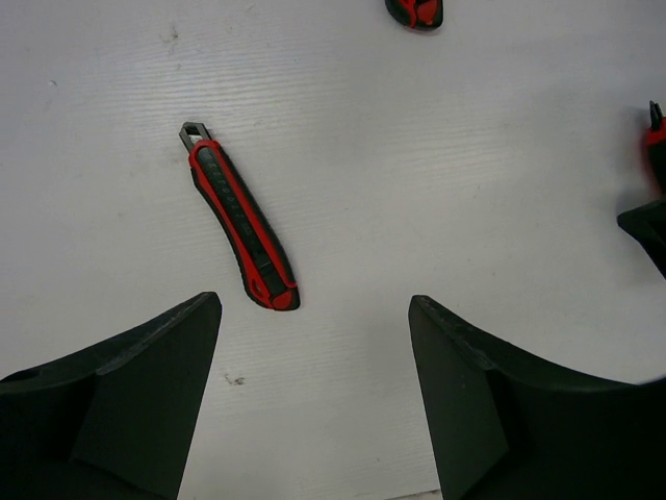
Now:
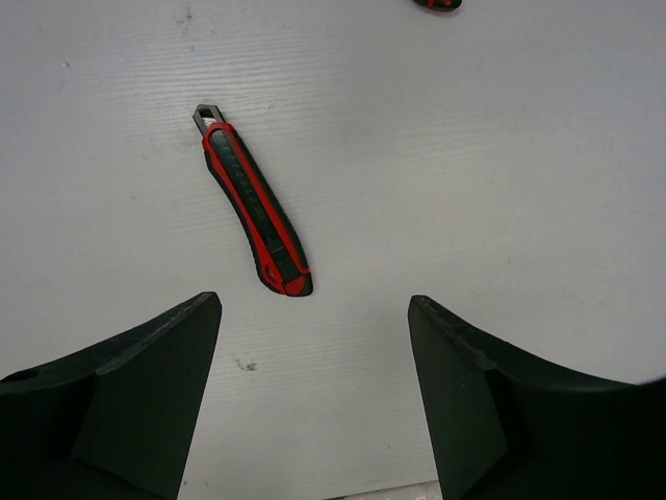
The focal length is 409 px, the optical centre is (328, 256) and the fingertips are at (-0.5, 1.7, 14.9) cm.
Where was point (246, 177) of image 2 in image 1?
[232, 193]
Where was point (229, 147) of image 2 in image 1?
[215, 164]
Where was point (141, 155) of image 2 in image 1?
[128, 172]
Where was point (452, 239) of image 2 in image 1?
[437, 252]
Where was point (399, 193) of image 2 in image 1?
[384, 207]
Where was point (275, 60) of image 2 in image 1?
[260, 79]
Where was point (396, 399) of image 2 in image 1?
[385, 411]
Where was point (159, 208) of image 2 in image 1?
[146, 224]
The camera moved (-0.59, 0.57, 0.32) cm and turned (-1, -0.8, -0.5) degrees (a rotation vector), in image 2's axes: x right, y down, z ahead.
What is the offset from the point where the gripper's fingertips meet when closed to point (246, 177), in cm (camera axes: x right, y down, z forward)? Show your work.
Match in image 1: (232, 193)
Lens distortion: small
Without the rotation = (232, 193) rotated by (1, 0.8, 0.5) degrees = (238, 185)
Parallax in x = 238 - 246 = -8 px, too small to triangulate
Depth ~ 29.8 cm
Right of the camera = (x - centre x) * depth / focal length = (246 - 328) * 29.8 / 409 = -6.0 cm
Down from the camera = (y - centre y) * depth / focal length = (177 - 256) * 29.8 / 409 = -5.8 cm
Offset = (right, down, depth) - fingertips = (-6.0, -5.8, 29.8) - (-0.5, 1.7, 14.9) = (-5.5, -7.5, 14.9) cm
If I closed now, would that point be between the fingertips? no
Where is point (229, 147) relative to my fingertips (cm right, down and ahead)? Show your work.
Match in image 1: (215, 164)
Lens distortion: small
Without the rotation = (215, 164) rotated by (1, 0.8, 0.5) degrees = (222, 156)
Parallax in y = 156 - 147 = 9 px, too small to triangulate
Depth ~ 29.5 cm
Right of the camera = (x - centre x) * depth / focal length = (229 - 328) * 29.5 / 409 = -7.1 cm
Down from the camera = (y - centre y) * depth / focal length = (147 - 256) * 29.5 / 409 = -7.9 cm
Offset = (right, down, depth) - fingertips = (-7.1, -7.9, 29.5) - (-0.5, 1.7, 14.9) = (-6.6, -9.6, 14.6) cm
If I closed now, would that point be between the fingertips? no
